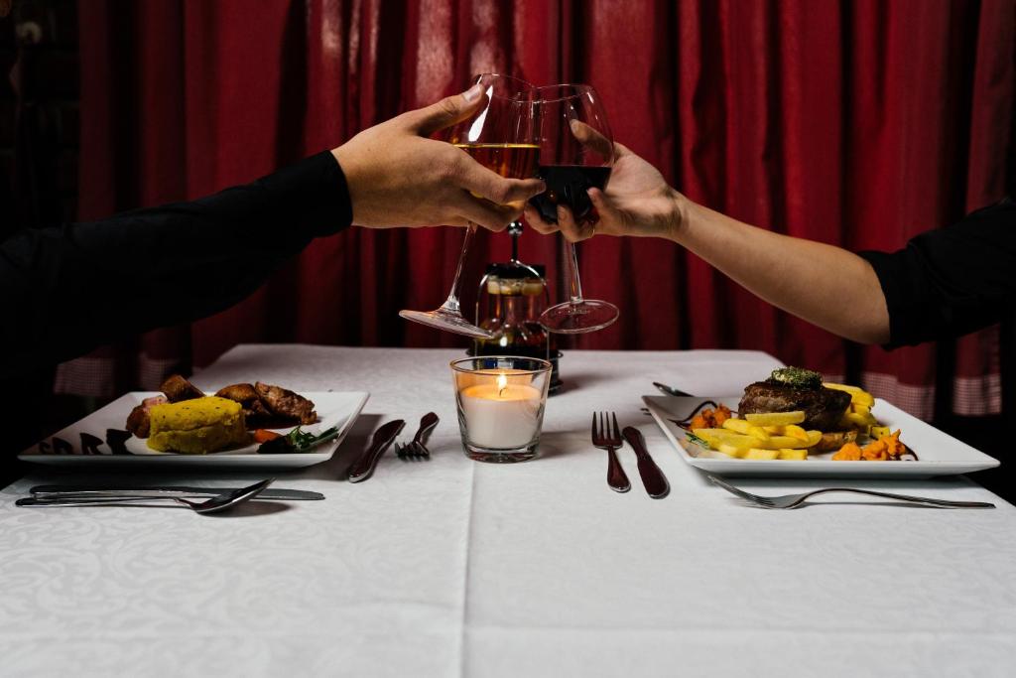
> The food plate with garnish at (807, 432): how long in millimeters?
282 mm.
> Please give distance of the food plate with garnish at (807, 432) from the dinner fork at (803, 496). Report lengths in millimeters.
123 mm.
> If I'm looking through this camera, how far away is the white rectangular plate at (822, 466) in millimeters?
1035 mm.
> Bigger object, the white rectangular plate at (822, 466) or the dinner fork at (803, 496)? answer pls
The white rectangular plate.
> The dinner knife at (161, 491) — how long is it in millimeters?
212 mm.
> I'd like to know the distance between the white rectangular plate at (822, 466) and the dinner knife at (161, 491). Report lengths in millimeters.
488 mm.
